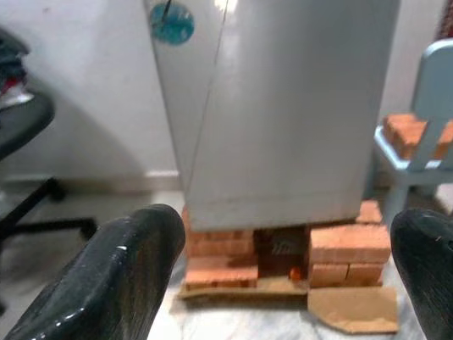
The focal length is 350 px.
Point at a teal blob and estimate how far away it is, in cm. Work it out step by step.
Location: (172, 27)
Endpoints: (152, 27), (193, 19)
Apparent size = √((193 − 152)² + (27 − 19)²) = 42 px
Actual size ≈ 7.3 cm
Distance from the camera = focal length × actual size / apparent size = 350 × 7.3 / 42 = 60.8 cm
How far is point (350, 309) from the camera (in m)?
0.885
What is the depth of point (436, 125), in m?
0.828
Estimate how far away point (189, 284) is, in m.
0.961
